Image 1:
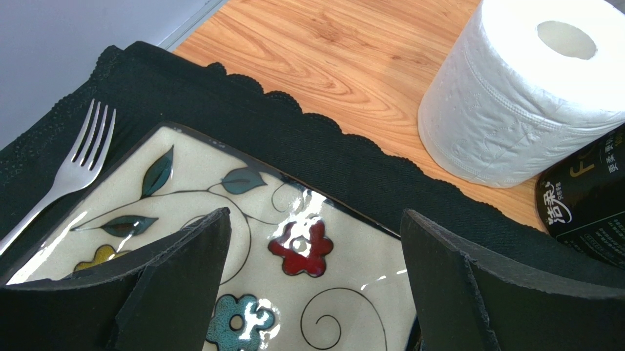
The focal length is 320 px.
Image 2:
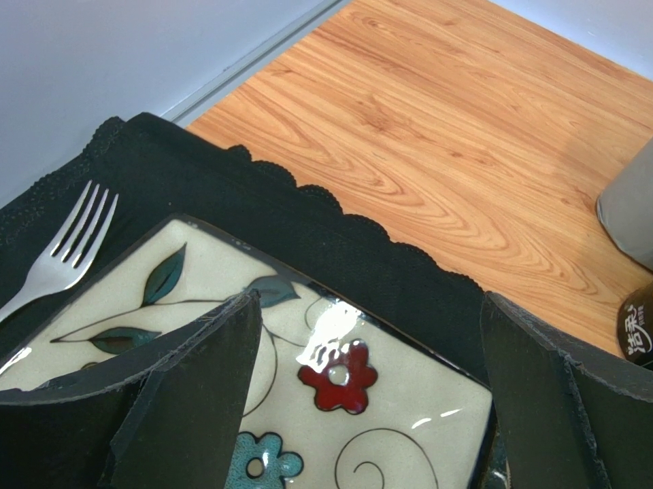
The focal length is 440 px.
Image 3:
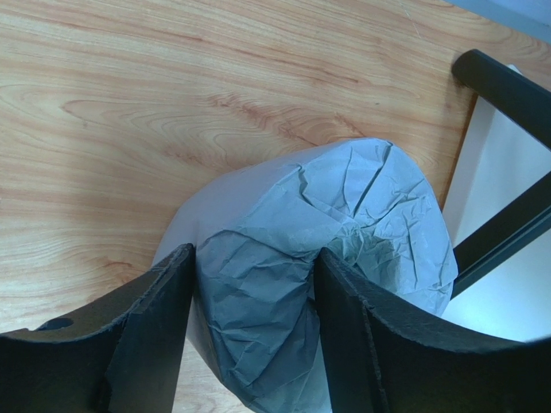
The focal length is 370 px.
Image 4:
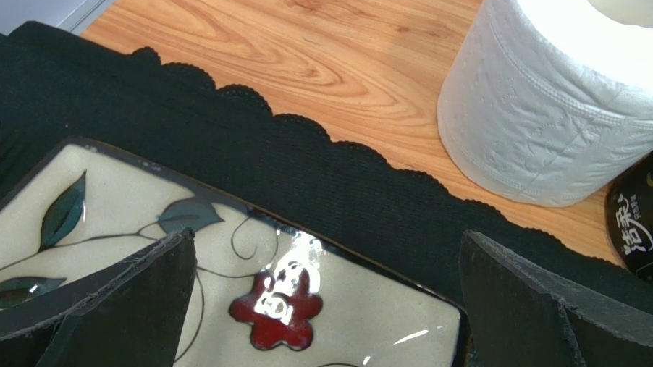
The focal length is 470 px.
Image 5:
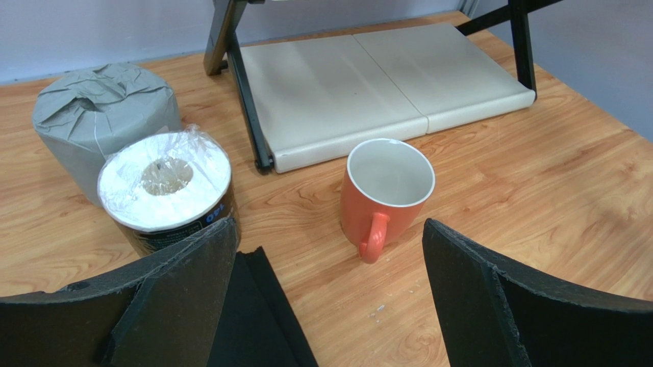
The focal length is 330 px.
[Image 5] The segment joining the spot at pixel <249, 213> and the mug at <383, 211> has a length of 16.4 centimeters.
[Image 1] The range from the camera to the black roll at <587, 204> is 20.9 centimeters.
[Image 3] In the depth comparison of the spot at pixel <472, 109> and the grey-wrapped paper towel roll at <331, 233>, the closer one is the grey-wrapped paper towel roll at <331, 233>.
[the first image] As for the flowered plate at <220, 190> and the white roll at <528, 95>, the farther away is the flowered plate.
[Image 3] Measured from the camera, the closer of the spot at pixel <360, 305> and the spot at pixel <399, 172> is the spot at pixel <360, 305>.
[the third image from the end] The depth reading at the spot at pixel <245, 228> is 11.5 centimeters.
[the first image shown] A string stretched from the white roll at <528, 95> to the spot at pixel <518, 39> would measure 3.5 centimeters.
